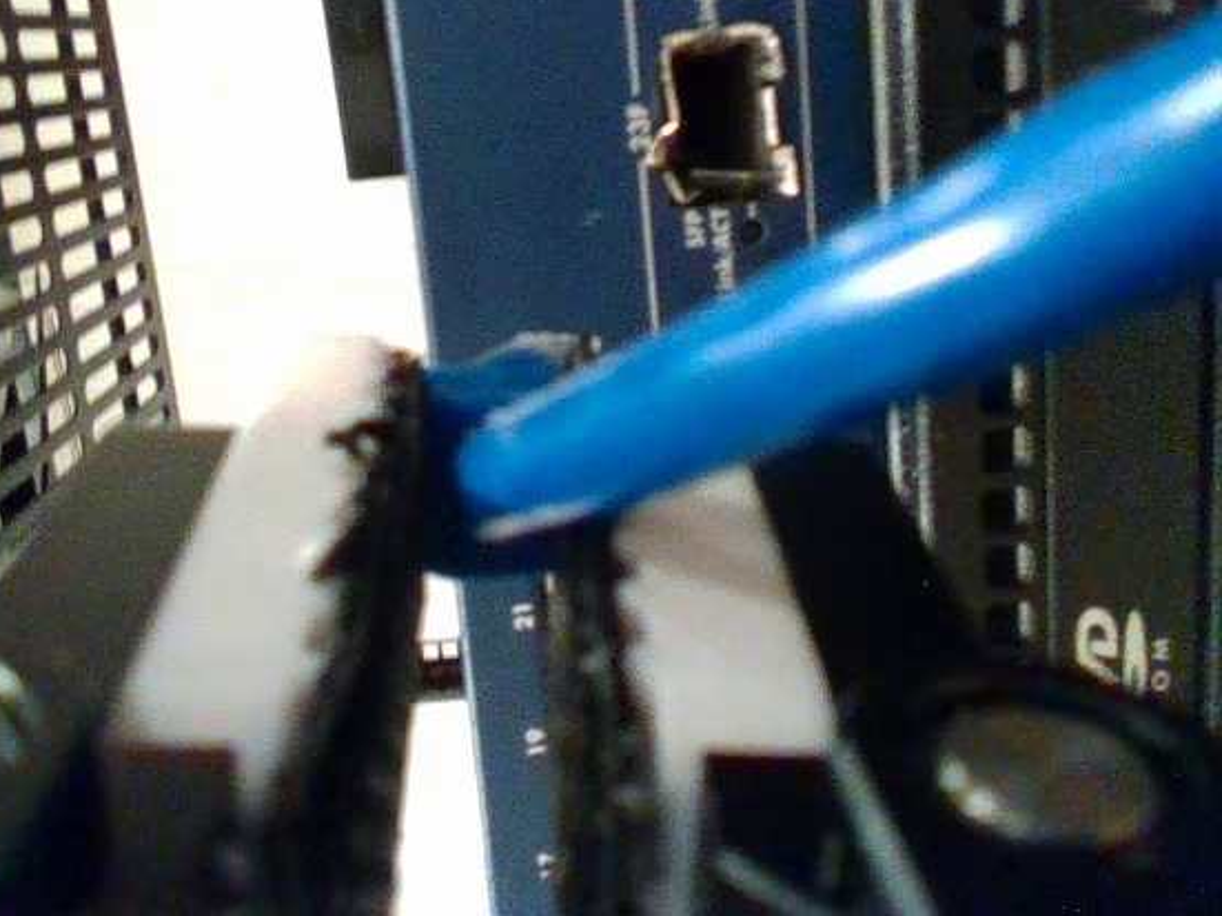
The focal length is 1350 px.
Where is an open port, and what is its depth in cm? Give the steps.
Pixel: (717, 118)
Edge pixels: (703, 29), (728, 206)
Size in the image = √((728 − 703)² + (206 − 29)²) = 179 px
Actual size ≈ 1.7 cm
Distance = focal length × actual size / size in the image = 1350 × 1.7 / 179 = 12.8 cm
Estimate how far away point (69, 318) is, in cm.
45.6
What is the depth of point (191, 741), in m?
0.07
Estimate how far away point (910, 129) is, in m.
0.12
